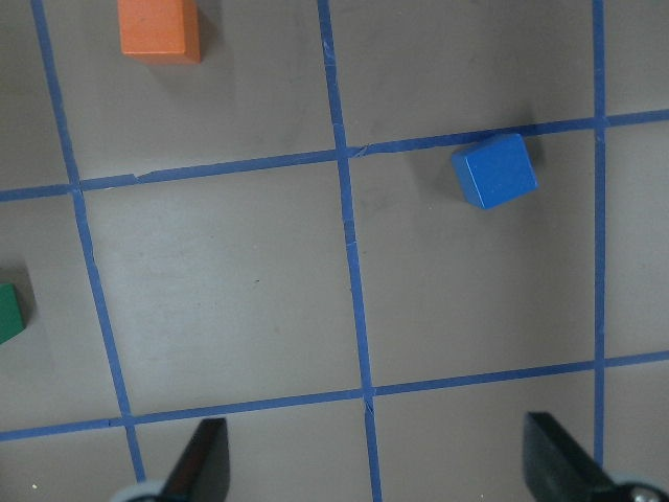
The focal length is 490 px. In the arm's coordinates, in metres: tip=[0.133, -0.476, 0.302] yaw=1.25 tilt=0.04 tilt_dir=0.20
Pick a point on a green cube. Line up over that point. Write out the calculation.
Green cube: pixel (13, 326)
Spot straight below the gripper: (343, 265)
Offset right in the picture ≈ -0.310 m
Offset up in the picture ≈ -0.048 m
Picture right, in the arm's axes = (cos(yaw), sin(yaw)) = (cos(1.25), sin(1.25)) = (0.315, 0.949)
Picture up, in the arm's axes = (-sin(yaw), cos(yaw)) = (-0.949, 0.315)
Move = offset right · picture right + offset up · picture up = -0.310 · (0.315, 0.949) + (-0.048) · (-0.949, 0.315) = (-0.052, -0.309) m
Goal = tip + move = (0.133, -0.476) + (-0.052, -0.309) = (0.081, -0.785) m
Length of the move = √((-0.052)² + (-0.309)²) = 0.313 m
Lined up before moving (within 0.02 m)? 0.313 ≥ 0.02, so no
